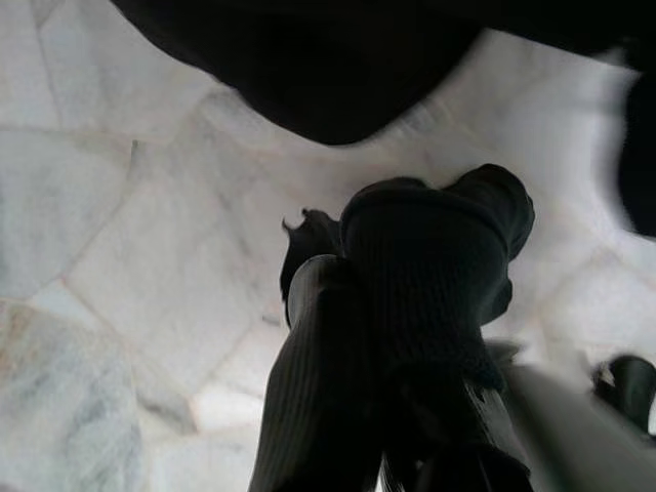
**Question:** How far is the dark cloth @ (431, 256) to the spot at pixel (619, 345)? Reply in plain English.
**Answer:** The estimated distance from the spot at pixel (619, 345) to the dark cloth @ (431, 256) is 626 mm.

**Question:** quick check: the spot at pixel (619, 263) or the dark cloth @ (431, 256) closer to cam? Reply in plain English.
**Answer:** When the spot at pixel (619, 263) and the dark cloth @ (431, 256) are compared by distance to the camera, the closer is the dark cloth @ (431, 256).

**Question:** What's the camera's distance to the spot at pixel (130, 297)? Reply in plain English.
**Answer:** The camera sees the spot at pixel (130, 297) at a depth of 696 mm.

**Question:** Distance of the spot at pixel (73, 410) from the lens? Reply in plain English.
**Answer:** Relative to the camera, the spot at pixel (73, 410) sits at a depth of 724 mm.

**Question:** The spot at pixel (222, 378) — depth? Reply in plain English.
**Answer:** Seen from the camera, the spot at pixel (222, 378) lies at a depth of 668 mm.

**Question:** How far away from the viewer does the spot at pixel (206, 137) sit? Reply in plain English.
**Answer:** By my estimate, the spot at pixel (206, 137) is 671 mm from the camera.

